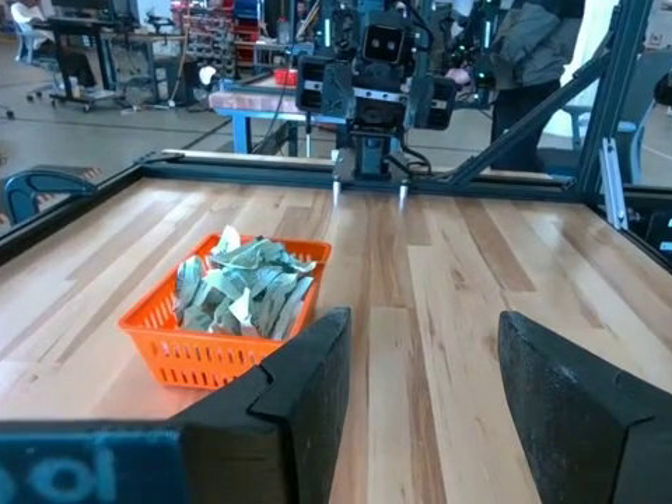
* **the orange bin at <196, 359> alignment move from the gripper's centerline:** 0.136 meters left, then 0.106 meters down.
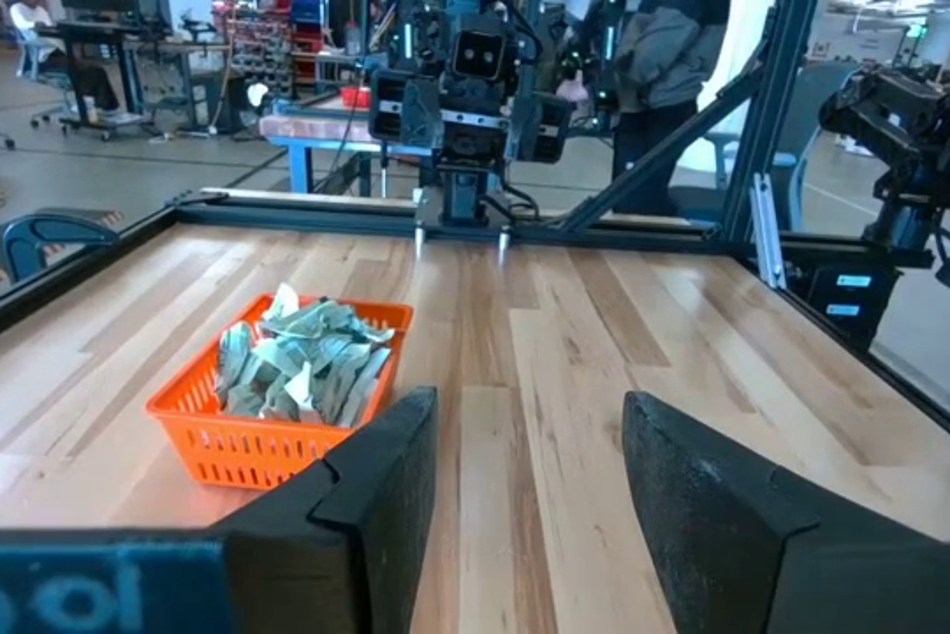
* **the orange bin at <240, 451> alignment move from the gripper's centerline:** 0.138 meters left, then 0.106 meters down.
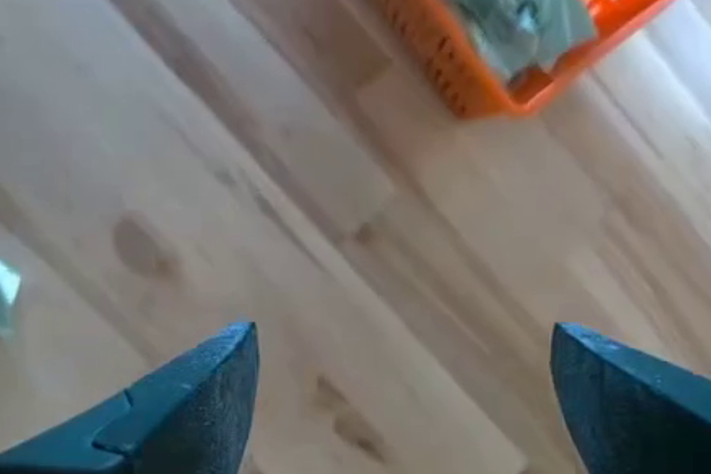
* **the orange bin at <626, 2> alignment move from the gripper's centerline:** 0.113 meters right, then 0.079 meters up.
